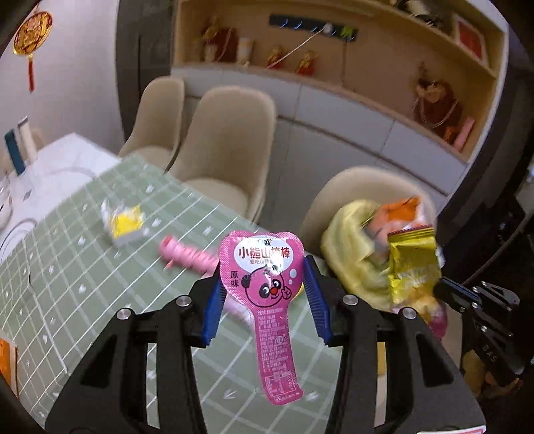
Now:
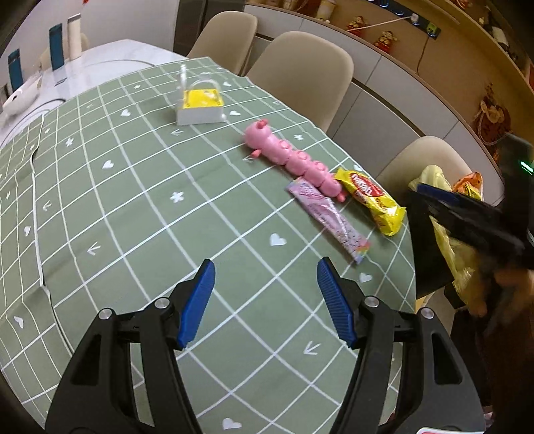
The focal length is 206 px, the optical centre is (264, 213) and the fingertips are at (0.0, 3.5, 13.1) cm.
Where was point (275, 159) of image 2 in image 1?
[184, 264]
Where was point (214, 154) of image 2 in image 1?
[144, 270]
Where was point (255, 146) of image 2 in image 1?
[168, 258]
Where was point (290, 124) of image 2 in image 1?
[200, 218]
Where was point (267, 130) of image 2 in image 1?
[173, 243]
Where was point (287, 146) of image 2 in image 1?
[190, 251]
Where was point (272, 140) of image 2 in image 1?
[179, 250]
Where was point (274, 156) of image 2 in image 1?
[183, 262]
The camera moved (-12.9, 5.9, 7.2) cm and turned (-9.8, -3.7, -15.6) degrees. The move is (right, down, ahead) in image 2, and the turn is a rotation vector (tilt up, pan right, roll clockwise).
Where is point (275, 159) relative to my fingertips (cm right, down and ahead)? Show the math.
Match in image 1: (184, 264)
Lens distortion: too large to triangulate
Depth by eye ≈ 23.7 cm
Right of the camera ≈ 1.3 cm
Down from the camera ≈ -6.4 cm
From the fingertips = (right, down, depth) − fingertips = (1.3, -6.4, 23.7) − (0.0, 3.5, 13.1) = (1.3, -9.9, 10.6) cm
Between the fingers? no
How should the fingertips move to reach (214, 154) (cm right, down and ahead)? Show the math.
Match in image 1: (144, 270)
Lens distortion: too large to triangulate
Depth by eye ≈ 23.2 cm
Right of the camera ≈ -5.9 cm
Down from the camera ≈ -7.0 cm
From the fingertips = (right, down, depth) − fingertips = (-5.9, -7.0, 23.2) − (0.0, 3.5, 13.1) = (-5.9, -10.5, 10.1) cm
Between the fingers? no
